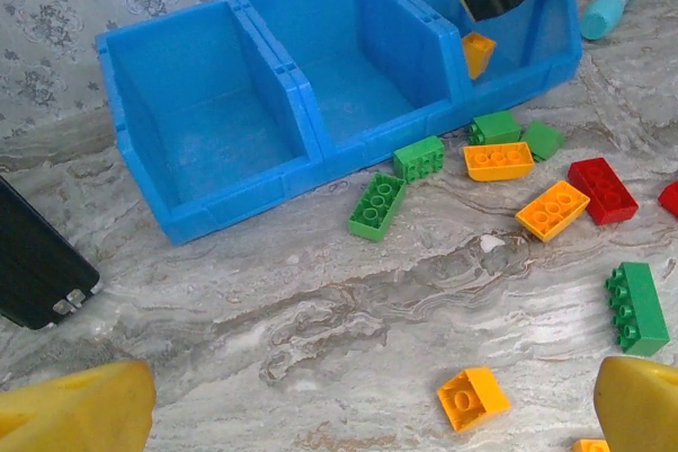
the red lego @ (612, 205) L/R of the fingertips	right
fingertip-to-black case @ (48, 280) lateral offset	left by 25.1 cm
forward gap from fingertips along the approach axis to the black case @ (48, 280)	21.5 cm
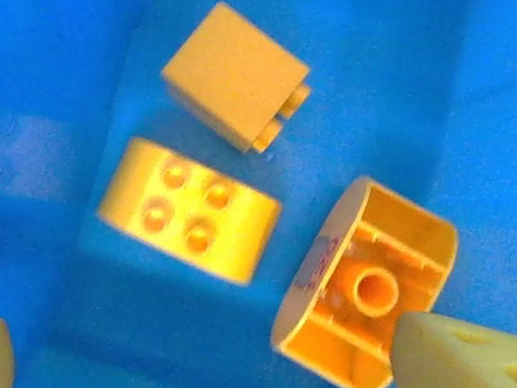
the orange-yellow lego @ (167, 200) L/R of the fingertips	left
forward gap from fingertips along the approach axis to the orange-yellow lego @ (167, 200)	7.7 cm
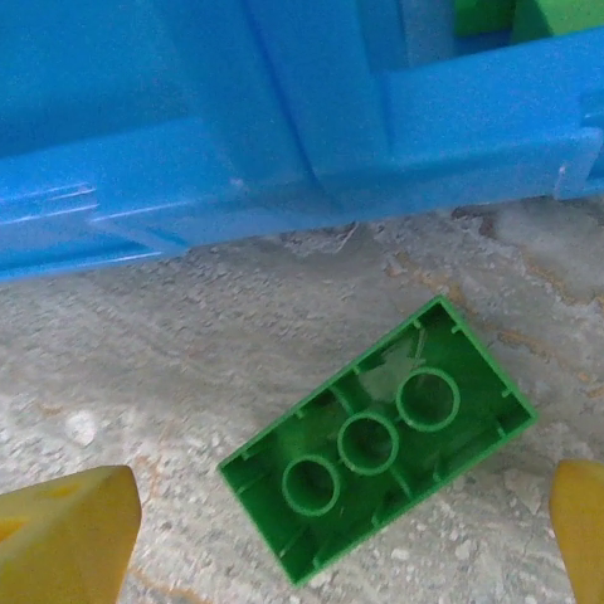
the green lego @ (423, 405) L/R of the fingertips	right
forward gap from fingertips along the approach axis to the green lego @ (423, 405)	1.9 cm
